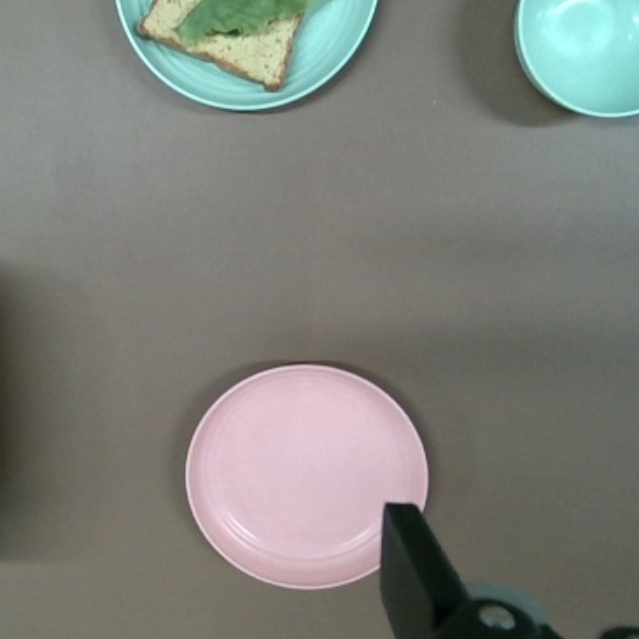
1. gripper too close to the pink plate at pixel (x=300, y=454). which way should it move sideways, left or right?
Left
2. To be placed on the pink plate at pixel (x=300, y=454), does the blue plate at pixel (x=331, y=34) have to go down or up in the frame?
Down
3. Should the blue plate at pixel (x=331, y=34) be moved right in order to line up with the stationary gripper? (yes/no)
No
4. Hey, if I nudge the gripper 20 centimetres forward, are the fingertips going to end up past the blue plate at pixel (x=331, y=34)? (yes/no)
No
